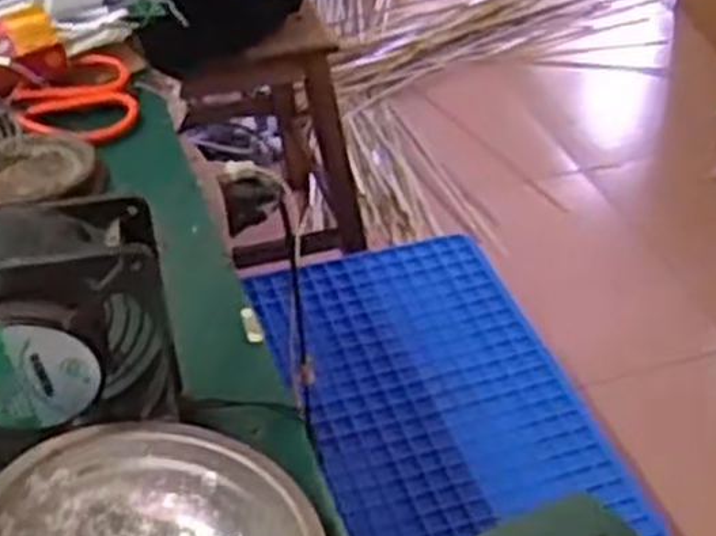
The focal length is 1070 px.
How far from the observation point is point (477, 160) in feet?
6.597

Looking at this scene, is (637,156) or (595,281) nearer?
(595,281)

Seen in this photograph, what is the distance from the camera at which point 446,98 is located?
2.168 meters

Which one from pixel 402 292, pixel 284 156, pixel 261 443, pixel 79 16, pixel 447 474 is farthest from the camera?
pixel 284 156

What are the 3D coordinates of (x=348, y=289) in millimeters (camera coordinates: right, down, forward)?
(-12, 27, 1289)

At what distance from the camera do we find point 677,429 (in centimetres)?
154.2

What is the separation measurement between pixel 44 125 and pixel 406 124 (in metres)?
1.451

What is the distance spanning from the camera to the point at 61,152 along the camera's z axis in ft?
2.145

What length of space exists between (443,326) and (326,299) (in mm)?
145

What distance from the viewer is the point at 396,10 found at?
95.18 inches

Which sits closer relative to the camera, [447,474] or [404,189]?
[447,474]

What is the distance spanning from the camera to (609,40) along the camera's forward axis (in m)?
2.421

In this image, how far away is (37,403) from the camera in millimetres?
448

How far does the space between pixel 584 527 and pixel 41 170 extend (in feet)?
1.488

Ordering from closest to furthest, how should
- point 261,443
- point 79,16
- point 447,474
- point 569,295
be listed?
point 261,443, point 79,16, point 447,474, point 569,295

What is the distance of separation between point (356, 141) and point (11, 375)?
1618mm

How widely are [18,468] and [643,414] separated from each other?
1283mm

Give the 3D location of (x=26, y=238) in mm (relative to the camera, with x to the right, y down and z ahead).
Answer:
(-131, -12, 421)

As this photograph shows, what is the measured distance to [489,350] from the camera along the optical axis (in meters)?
1.215

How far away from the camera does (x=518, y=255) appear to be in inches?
71.96

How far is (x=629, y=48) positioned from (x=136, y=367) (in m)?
2.081

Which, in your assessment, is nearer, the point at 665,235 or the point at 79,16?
the point at 79,16

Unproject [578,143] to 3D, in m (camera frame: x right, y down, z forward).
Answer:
(0.429, -0.243, 2.090)
